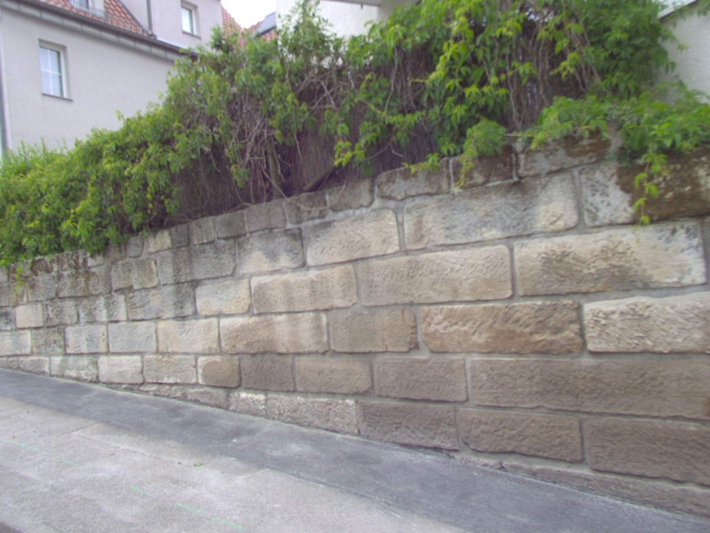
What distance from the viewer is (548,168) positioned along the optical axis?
3.38 m

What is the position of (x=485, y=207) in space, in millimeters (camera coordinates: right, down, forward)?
(775, -343, 3623)

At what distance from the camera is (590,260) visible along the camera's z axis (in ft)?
10.7

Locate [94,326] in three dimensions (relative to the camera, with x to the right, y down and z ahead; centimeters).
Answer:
(-289, 65, 644)

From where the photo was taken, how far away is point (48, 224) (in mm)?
7316

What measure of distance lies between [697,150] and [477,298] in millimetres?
1367

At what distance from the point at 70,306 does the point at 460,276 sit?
4950 millimetres

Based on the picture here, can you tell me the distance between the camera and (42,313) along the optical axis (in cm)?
710

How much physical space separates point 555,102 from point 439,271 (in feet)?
4.29

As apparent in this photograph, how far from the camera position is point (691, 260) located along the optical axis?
9.67 feet

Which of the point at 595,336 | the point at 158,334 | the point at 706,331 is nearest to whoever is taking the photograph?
the point at 706,331

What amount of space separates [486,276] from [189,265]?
2.97 metres

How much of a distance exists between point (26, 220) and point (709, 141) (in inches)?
301

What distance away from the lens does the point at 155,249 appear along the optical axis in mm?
5813

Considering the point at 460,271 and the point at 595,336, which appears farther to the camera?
the point at 460,271

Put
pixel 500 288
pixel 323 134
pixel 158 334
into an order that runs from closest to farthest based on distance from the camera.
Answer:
pixel 500 288 → pixel 323 134 → pixel 158 334

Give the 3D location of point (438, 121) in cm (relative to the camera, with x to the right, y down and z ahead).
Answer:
(56, -95, 405)

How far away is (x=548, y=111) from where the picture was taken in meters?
3.49

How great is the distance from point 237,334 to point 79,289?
267 cm

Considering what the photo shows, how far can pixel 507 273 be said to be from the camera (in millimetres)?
3541

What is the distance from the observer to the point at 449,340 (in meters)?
3.78

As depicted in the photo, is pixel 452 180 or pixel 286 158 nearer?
pixel 452 180
